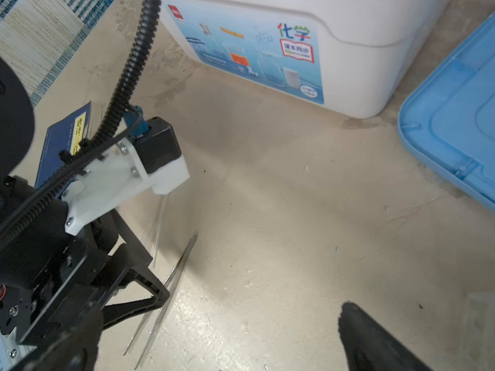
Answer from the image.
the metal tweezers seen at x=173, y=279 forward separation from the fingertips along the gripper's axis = 13.6 centimeters.
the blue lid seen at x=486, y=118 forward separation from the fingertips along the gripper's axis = 13.8 centimeters.
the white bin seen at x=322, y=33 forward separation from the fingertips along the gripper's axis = 12.8 centimeters.
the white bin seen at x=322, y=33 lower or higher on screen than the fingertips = Higher.
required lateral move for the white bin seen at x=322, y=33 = Right.
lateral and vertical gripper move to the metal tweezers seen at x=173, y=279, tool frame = 5.1 centimeters left, 12.6 centimeters down.
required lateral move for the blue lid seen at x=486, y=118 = Right.
